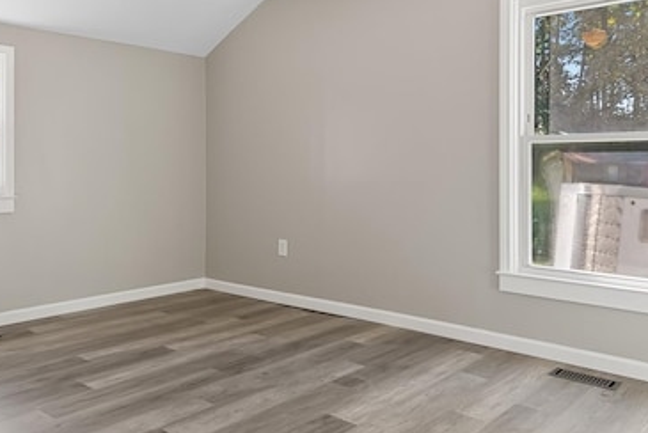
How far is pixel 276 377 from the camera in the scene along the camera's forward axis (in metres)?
3.22

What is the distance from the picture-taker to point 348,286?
14.8 ft

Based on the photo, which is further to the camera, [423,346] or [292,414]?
[423,346]

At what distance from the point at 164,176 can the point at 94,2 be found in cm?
165

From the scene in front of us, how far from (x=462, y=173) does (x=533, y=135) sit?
18.4 inches

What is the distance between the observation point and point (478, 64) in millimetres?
3828

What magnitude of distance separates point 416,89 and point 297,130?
1.08 meters

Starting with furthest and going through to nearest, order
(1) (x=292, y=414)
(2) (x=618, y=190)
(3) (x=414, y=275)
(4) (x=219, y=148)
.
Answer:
1. (4) (x=219, y=148)
2. (3) (x=414, y=275)
3. (2) (x=618, y=190)
4. (1) (x=292, y=414)

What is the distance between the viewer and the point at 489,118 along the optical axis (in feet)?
12.5

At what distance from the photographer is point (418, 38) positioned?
4.04m

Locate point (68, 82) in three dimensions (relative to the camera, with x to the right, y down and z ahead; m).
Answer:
(-1.99, -1.04, 4.25)

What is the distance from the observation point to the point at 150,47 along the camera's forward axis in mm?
4797

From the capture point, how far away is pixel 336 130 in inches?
177

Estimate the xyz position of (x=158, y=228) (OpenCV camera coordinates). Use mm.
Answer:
(-1467, 103, 5051)

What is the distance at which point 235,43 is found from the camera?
5.06 m

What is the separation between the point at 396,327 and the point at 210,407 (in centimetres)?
179

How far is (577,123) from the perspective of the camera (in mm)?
3652

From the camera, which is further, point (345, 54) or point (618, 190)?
point (345, 54)

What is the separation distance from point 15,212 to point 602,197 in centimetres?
383

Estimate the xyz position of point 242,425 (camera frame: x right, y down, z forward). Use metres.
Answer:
(-0.37, 0.91, 2.62)

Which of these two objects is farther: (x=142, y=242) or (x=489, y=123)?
(x=142, y=242)

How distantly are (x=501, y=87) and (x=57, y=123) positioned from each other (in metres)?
3.15

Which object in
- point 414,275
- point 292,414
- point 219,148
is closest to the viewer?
point 292,414
